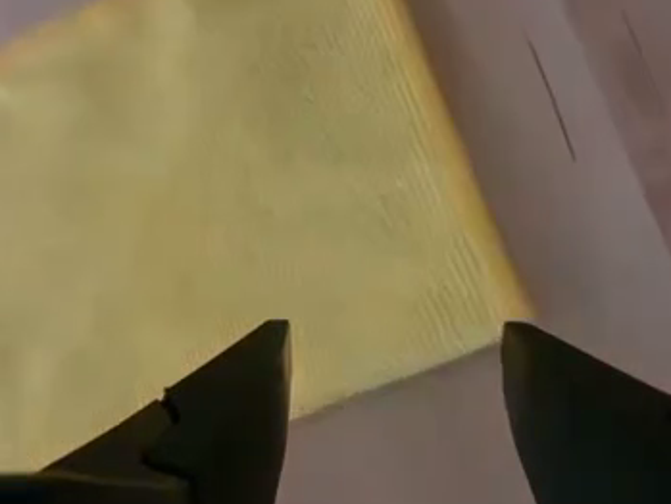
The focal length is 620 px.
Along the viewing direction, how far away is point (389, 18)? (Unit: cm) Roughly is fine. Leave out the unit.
17

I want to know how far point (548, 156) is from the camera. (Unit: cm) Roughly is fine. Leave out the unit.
16

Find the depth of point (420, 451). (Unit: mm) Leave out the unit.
154

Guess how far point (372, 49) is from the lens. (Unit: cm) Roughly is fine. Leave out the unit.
17

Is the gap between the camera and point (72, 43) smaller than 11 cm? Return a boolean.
False

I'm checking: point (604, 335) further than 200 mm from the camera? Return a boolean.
False

